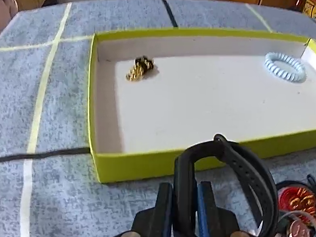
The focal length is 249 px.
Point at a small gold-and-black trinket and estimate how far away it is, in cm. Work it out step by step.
Position in the image: (141, 68)
Edge pixels: (125, 78), (150, 59)
Apparent size = √((150 − 125)² + (78 − 59)²) = 31 px
Physical size ≈ 3.0 cm
Depth = focal length × physical size / apparent size = 249 × 3.0 / 31 = 24.1 cm
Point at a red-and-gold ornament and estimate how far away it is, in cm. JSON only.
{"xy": [298, 200], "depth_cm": 16.0}
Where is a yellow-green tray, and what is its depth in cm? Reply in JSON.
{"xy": [227, 107], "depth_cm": 22.5}
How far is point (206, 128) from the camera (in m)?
0.204
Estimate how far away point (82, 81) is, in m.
0.223
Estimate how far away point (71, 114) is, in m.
0.194
